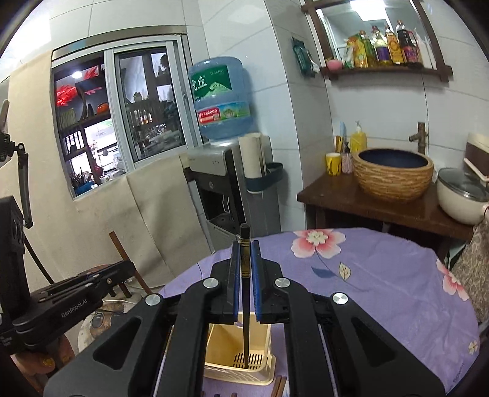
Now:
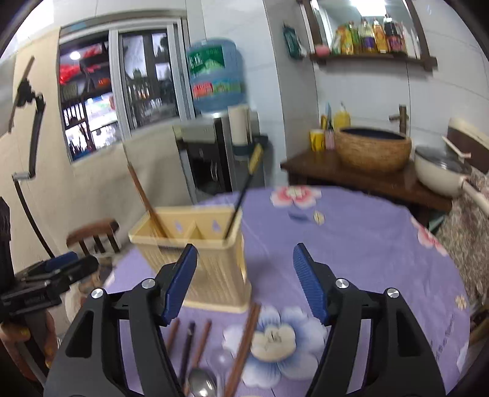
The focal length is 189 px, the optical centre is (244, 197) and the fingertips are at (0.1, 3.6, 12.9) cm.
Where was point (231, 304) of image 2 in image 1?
[256, 375]
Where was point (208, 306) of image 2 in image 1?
[232, 378]
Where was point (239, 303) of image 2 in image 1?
[263, 375]
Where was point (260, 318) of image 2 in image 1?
[285, 391]
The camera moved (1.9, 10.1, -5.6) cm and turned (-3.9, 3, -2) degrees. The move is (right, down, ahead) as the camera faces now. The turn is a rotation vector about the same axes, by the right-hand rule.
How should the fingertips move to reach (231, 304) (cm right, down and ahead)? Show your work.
Same point in image 1: (256, 375)
Lens distortion: too large to triangulate
Estimated depth ≈ 25.1 cm
Right of the camera ≈ -1.9 cm
Down from the camera ≈ 16.2 cm
From the fingertips = (right, down, depth) - fingertips = (-1.9, 16.2, 25.1) - (0.1, 3.6, 12.9) = (-2.0, 12.6, 12.2) cm
Between the fingers? no
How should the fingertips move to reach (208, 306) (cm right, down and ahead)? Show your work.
Same point in image 1: (232, 378)
Lens distortion: too large to triangulate
Estimated depth ≈ 26.5 cm
Right of the camera ≈ -5.7 cm
Down from the camera ≈ 17.8 cm
From the fingertips = (right, down, depth) - fingertips = (-5.7, 17.8, 26.5) - (0.1, 3.6, 12.9) = (-5.8, 14.2, 13.6) cm
Between the fingers? no
